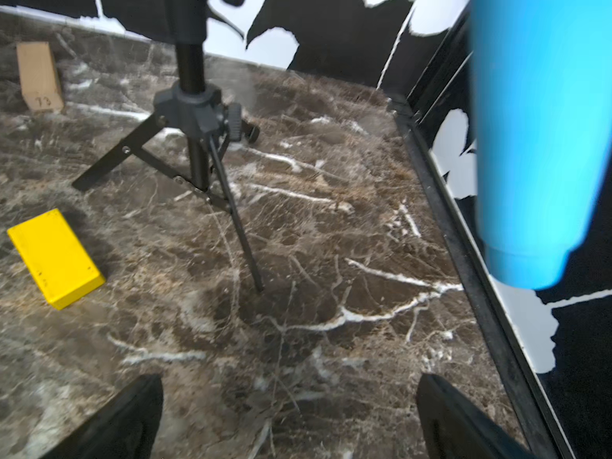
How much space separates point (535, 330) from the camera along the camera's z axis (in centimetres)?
29.6

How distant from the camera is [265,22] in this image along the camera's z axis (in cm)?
33.6

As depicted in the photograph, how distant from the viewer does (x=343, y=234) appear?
24.7cm

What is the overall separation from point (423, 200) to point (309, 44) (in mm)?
248

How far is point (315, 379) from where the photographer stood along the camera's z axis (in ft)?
0.580

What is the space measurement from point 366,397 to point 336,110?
29.4 centimetres

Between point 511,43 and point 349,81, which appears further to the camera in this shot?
point 349,81

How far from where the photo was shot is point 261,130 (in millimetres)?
280

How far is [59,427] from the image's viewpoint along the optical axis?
0.411 ft

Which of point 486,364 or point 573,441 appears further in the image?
point 573,441

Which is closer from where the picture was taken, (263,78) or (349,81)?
(263,78)

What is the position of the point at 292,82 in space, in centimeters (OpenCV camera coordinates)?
(-1.8, -17.7, 34.2)

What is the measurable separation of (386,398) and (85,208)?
25.5 cm

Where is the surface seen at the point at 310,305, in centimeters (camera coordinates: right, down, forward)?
(0.3, 5.5, 20.3)

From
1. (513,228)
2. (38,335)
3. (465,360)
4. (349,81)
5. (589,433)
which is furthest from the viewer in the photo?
(349,81)

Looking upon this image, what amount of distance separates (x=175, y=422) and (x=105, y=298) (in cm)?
8.5

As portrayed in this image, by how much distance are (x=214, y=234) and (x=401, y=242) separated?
0.177m

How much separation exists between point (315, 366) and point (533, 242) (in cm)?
13.9

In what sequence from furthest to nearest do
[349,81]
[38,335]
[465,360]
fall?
1. [349,81]
2. [465,360]
3. [38,335]

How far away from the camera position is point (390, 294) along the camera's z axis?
0.231 metres

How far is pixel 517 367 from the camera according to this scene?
9.60 inches

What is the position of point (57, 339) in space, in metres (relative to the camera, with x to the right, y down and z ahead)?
(-0.148, 0.061, 0.143)

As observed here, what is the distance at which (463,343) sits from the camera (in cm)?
22.7
